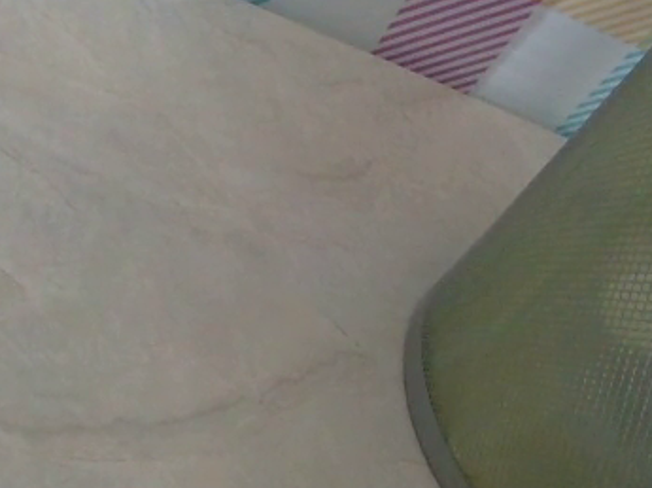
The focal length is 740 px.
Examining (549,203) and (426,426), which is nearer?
(549,203)

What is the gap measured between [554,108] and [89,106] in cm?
38.2

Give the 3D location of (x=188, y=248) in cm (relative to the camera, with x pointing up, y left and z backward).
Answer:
(-0.3, 7.0, -37.2)

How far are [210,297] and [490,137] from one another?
296 millimetres

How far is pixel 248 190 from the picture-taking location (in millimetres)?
419

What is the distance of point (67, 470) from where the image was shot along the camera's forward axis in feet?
0.907

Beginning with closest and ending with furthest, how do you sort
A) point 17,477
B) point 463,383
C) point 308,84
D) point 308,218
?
point 17,477, point 463,383, point 308,218, point 308,84

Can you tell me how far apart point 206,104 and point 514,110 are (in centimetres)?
28.2

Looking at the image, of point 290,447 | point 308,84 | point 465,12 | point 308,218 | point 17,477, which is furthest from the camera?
point 465,12

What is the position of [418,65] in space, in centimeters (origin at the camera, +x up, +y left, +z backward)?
(13.4, -6.8, -58.7)

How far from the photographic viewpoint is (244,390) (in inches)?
13.33

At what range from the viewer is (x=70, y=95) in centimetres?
39.8

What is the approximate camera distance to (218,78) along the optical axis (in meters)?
0.465

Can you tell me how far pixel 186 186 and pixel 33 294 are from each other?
0.111m

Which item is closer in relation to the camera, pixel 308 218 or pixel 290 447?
pixel 290 447

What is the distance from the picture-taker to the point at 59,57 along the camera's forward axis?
41.1cm

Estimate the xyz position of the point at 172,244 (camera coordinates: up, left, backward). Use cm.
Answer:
(-0.1, 7.7, -36.9)

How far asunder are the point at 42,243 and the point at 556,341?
8.99 inches

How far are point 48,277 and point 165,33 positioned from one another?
206mm

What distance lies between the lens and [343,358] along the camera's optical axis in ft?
1.241

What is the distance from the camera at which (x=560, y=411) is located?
306 millimetres

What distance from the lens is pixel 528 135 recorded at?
1.973 feet

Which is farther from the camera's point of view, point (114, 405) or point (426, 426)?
point (426, 426)
